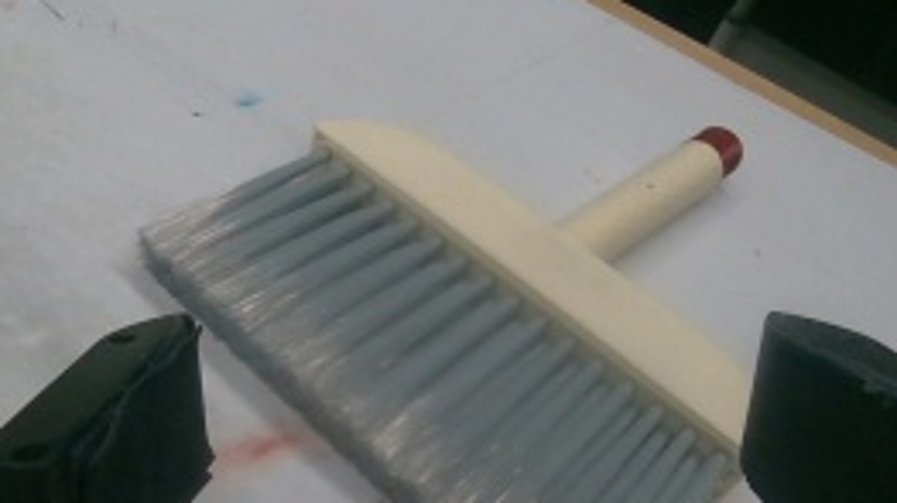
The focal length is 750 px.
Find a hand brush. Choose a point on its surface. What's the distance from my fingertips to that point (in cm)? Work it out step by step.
Where the fingertips would meet: pixel (475, 378), depth ≈ 11.2 cm
Hand brush: pixel (463, 371), depth ≈ 18.7 cm
Ahead = object depth - fingertip depth = 18.7 - 11.2 = 7.5 cm
Right of the fingertips ≈ 0.3 cm
Down from the fingertips ≈ 0.3 cm
Distance = sqrt(ahead^2 + right^2 + down^2) = sqrt(7.5^2 + 0.3^2 + 0.3^2) = 7.5 cm
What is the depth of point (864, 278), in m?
0.311
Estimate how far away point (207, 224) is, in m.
0.199
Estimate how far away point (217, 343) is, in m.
0.189
